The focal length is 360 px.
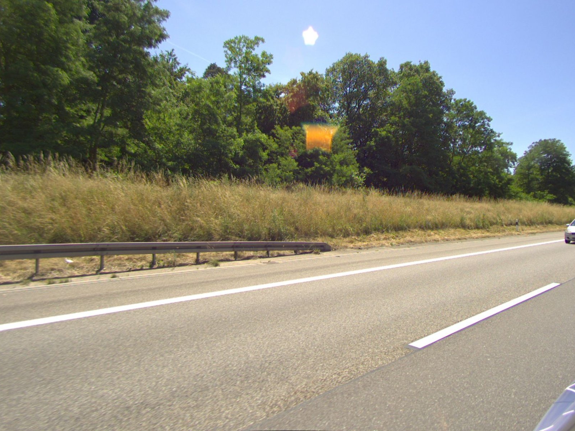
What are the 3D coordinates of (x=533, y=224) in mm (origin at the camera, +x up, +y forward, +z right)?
(-853, 36015, 25008)

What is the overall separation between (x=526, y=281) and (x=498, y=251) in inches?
273

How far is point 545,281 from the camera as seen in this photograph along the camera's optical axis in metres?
7.93

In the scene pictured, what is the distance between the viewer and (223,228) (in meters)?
13.3

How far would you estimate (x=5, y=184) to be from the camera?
10.2m

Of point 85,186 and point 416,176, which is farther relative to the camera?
point 416,176

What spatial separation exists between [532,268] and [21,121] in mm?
23306

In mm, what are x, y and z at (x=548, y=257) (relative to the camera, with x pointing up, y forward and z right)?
(-1417, 12339, 9113)

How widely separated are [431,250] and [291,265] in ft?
24.0

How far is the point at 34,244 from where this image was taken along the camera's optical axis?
9.53m

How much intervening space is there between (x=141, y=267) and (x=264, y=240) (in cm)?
417

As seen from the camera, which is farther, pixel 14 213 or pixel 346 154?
pixel 346 154

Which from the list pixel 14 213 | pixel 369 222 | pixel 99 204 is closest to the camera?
pixel 14 213

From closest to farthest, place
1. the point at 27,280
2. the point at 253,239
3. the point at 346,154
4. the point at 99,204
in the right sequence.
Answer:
the point at 27,280, the point at 99,204, the point at 253,239, the point at 346,154

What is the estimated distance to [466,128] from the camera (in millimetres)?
59921

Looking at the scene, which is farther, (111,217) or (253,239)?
(253,239)

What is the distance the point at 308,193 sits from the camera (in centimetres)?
1828

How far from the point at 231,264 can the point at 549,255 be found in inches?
453

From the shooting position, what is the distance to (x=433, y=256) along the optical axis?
12.7 m

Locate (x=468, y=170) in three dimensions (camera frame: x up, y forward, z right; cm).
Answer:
(644, 5254, 2689)

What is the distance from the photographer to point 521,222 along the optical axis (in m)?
34.0

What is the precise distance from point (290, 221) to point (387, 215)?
7.28 meters

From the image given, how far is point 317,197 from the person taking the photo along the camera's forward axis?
62.6 ft
